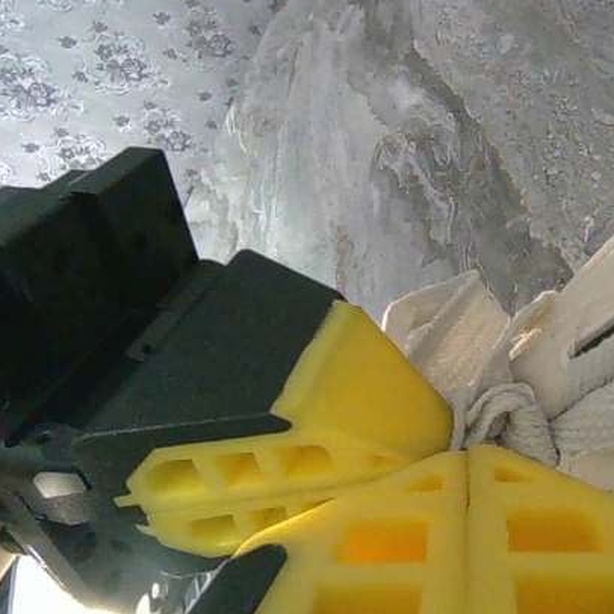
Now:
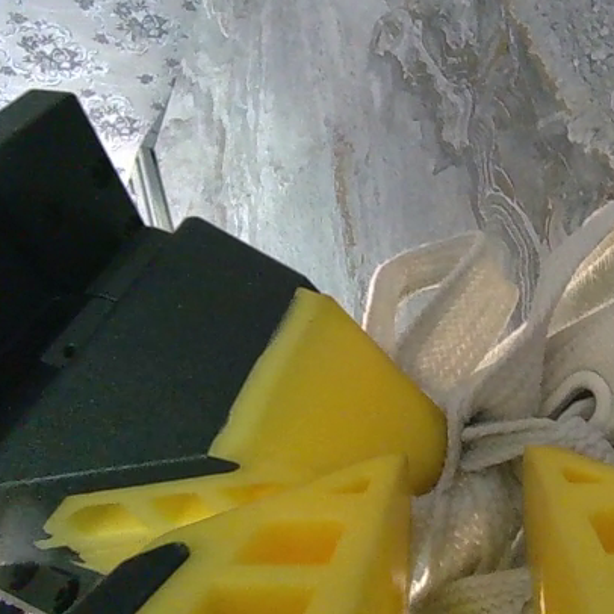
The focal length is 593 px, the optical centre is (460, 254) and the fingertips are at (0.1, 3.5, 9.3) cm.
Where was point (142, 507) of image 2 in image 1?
[208, 465]
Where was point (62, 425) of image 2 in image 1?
[152, 392]
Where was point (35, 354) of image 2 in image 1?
[118, 353]
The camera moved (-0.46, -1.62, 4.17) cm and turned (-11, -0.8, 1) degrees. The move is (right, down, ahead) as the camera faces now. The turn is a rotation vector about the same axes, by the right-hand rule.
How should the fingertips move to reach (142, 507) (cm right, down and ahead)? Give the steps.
In image 1: (208, 465)
Lens distortion: small
Corrected for the turn = (208, 465) rotated by (11, 0.8, -1) degrees = (232, 347)
Parallax in y = 347 - 507 = -160 px
Pixels from centre = 347 - 254 = 93 px
Depth = (focal length * move down - pixels from centre * move ahead) / parallax = (593 * (-1.62) - 93 * 4.17) / (-160) = (-960.66 - 387.81) / (-160) = -1348.47 / (-160) = 8.4 cm
Right of the camera = (x - centre x) * depth / focal length = (142 - 460) * 8.4 / 593 = -4.5 cm
Down from the camera = (y - centre y) * depth / focal length = (507 - 254) * 8.4 / 593 = 3.6 cm
From the fingertips = (right, down, depth) - fingertips = (-4.5, 3.6, 8.4) - (0.1, 3.5, 9.3) = (-4.6, 0.1, -0.9) cm
Between the fingers? maybe
